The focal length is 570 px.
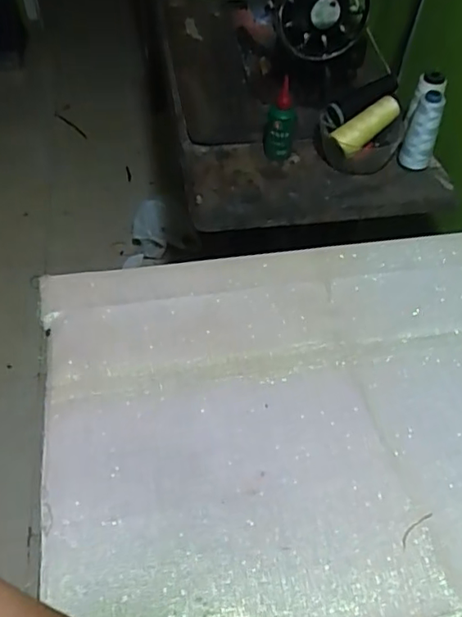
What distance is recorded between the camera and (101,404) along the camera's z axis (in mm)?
575

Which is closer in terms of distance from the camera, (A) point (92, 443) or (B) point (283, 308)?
(A) point (92, 443)

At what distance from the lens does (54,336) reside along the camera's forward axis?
2.050ft

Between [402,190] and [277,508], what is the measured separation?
489 mm

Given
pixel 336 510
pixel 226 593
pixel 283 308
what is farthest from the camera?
pixel 283 308

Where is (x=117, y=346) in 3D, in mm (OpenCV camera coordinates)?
(-122, 41, 617)

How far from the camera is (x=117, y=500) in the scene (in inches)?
20.10

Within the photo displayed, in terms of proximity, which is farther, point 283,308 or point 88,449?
point 283,308

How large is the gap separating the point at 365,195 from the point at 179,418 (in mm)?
418

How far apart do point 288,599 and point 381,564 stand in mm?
84

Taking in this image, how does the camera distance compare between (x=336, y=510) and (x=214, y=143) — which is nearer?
(x=336, y=510)

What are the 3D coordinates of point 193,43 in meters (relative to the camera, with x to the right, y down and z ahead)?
(-0.066, -0.470, 1.004)

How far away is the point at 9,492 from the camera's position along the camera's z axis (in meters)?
1.249

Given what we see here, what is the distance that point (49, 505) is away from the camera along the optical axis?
50.2 centimetres

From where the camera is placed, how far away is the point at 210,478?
0.526 m

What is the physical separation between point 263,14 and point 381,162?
1.343 ft

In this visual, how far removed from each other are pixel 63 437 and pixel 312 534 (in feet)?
0.809

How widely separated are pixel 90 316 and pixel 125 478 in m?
0.198

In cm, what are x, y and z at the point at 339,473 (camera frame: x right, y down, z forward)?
(10.2, 15.5, 53.2)

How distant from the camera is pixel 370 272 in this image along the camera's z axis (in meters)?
0.674

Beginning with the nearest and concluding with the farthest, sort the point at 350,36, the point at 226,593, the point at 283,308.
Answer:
the point at 226,593 < the point at 283,308 < the point at 350,36

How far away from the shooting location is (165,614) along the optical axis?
0.454m

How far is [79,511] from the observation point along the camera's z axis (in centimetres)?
49.9
